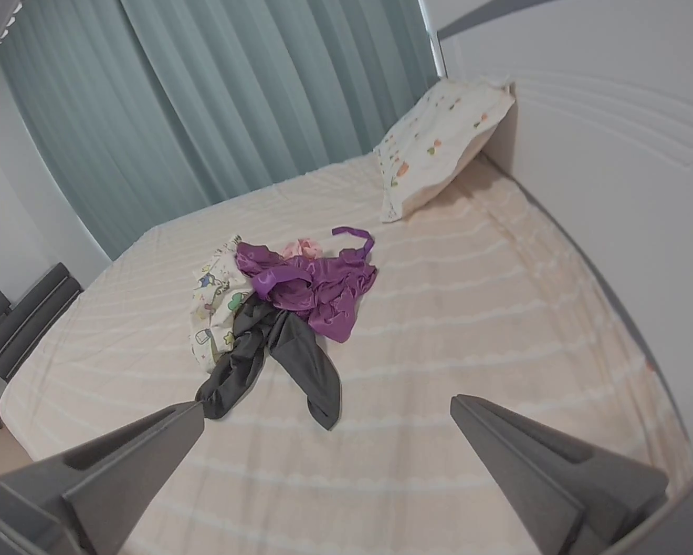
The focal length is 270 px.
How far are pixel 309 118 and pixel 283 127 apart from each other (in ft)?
0.556

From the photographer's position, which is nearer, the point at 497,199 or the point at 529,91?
the point at 529,91

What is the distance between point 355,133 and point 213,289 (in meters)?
1.347

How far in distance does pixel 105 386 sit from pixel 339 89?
5.389ft

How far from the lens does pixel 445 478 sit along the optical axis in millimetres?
252

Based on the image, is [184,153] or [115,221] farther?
[115,221]

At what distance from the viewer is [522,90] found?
17.14 inches

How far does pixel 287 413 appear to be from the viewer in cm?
37.1

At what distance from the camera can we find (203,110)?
1.370 metres

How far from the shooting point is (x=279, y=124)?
1436mm

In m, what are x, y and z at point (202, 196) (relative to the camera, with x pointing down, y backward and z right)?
(-0.583, -1.744, -1.032)

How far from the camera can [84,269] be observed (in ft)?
6.661

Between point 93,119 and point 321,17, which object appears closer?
point 321,17

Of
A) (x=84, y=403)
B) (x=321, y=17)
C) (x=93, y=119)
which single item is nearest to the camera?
(x=84, y=403)

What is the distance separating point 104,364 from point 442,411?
33.40 inches

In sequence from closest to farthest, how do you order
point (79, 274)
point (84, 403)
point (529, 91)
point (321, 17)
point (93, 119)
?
1. point (529, 91)
2. point (84, 403)
3. point (321, 17)
4. point (93, 119)
5. point (79, 274)

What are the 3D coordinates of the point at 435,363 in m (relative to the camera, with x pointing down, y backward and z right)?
(0.120, -0.366, 0.125)

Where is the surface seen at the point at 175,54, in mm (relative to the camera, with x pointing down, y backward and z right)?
(-1336, -1127, -993)

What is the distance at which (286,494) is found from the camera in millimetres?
277

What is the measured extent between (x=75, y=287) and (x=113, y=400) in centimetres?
255.7

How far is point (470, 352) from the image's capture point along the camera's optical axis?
361mm

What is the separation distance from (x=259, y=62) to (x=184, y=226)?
1.015 m

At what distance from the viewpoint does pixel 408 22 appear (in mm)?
1053
